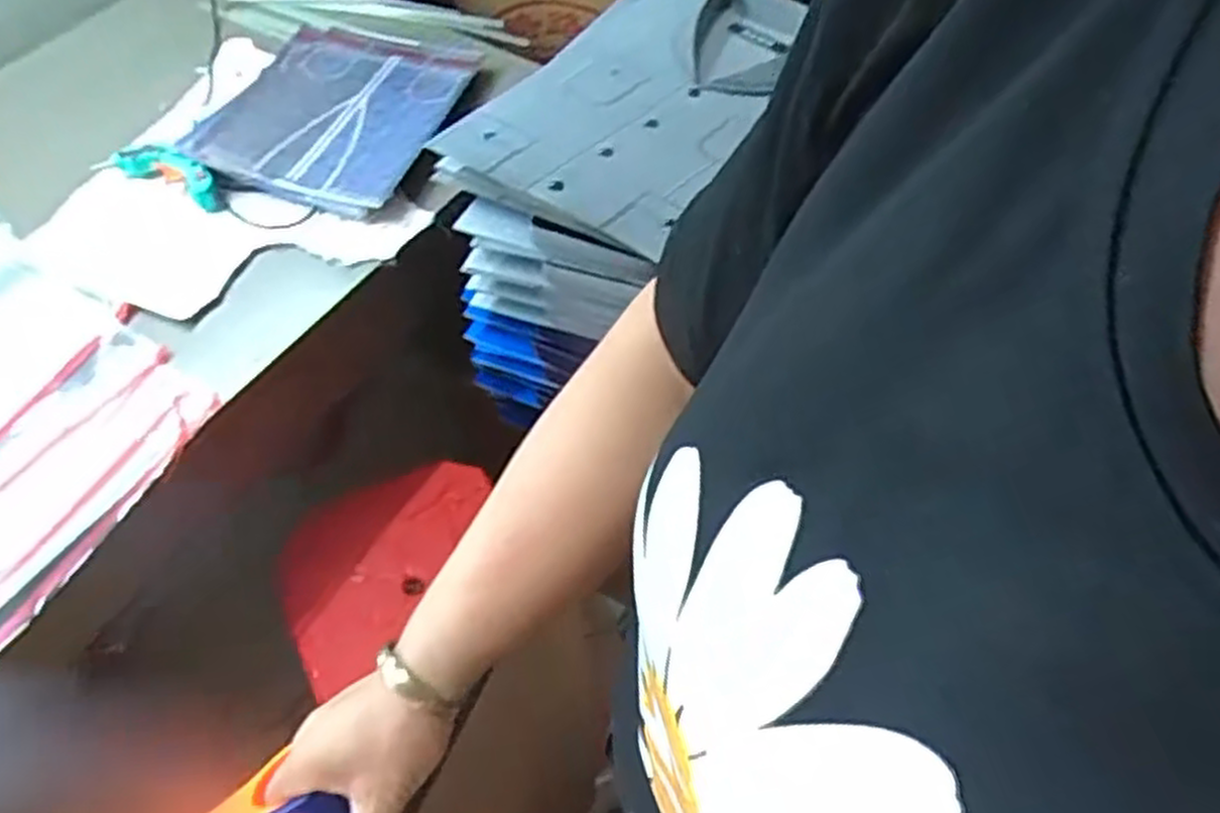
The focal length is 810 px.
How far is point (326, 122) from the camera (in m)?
0.862
